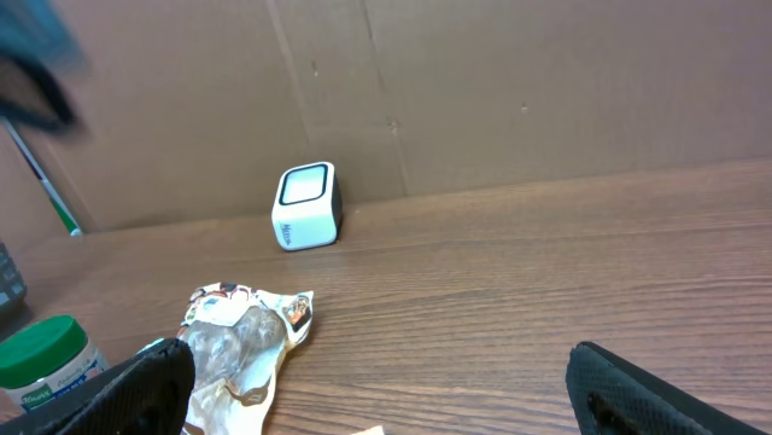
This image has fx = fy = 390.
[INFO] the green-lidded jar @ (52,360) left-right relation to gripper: Left.
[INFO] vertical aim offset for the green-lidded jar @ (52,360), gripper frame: Down by 0.177m.
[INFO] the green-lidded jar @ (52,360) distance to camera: 0.329m.
